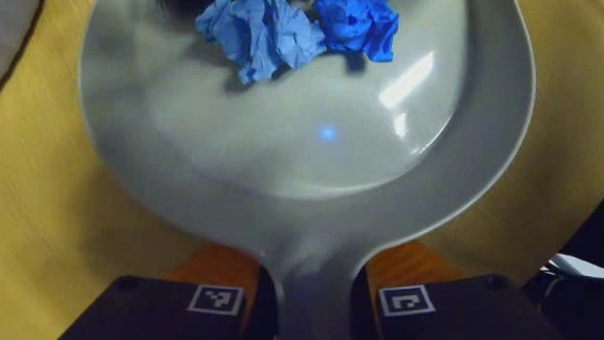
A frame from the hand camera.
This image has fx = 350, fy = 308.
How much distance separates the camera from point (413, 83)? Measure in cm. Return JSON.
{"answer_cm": 15.1}

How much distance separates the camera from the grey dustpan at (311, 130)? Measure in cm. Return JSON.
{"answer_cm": 15.2}

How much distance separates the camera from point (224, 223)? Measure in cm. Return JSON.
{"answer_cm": 12.6}

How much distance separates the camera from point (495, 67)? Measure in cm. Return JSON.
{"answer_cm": 13.7}

